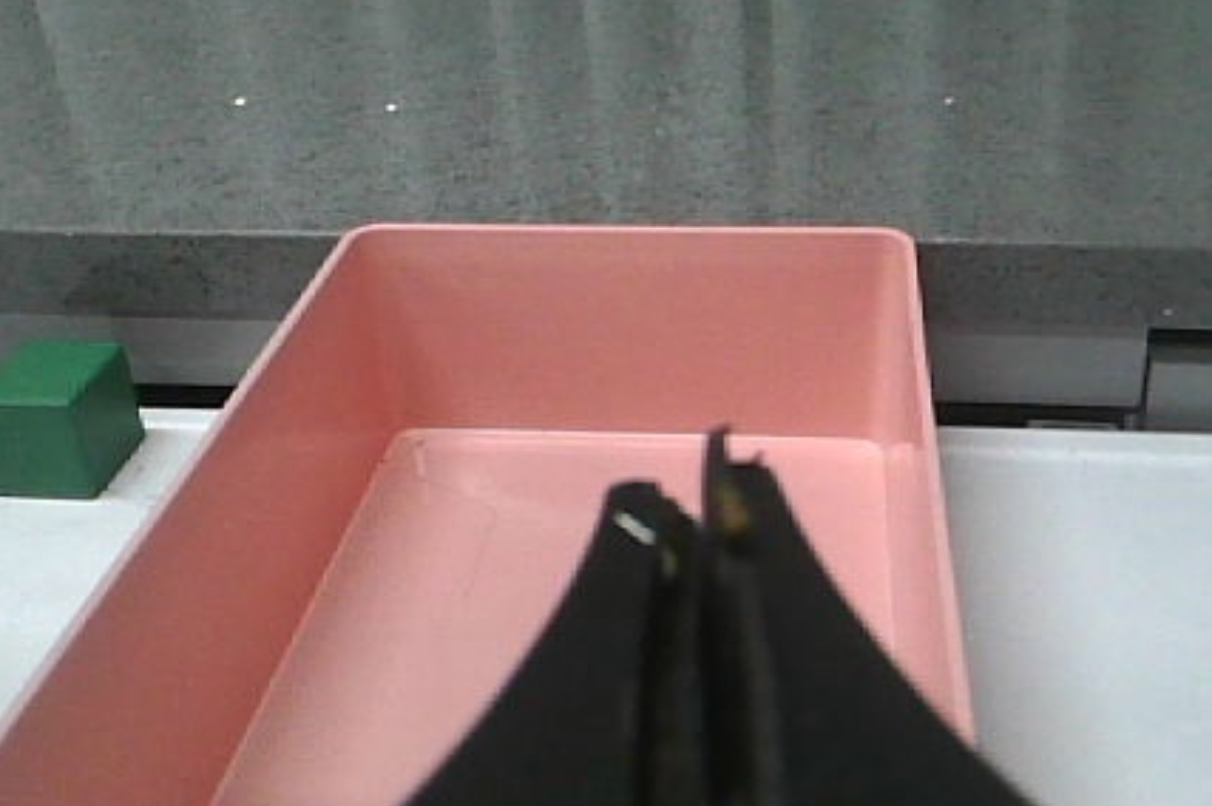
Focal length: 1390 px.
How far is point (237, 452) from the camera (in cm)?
47.3
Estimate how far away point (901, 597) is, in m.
0.49
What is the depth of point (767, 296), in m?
0.59
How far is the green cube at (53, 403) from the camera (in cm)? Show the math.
Physical size ≈ 6.6 cm
Edges: (53, 341), (53, 495)
Size in pixels = 495 − 341 = 154 px
Distance from the camera = focal length × physical size / size in pixels = 1390 × 6.6 / 154 = 59.6 cm
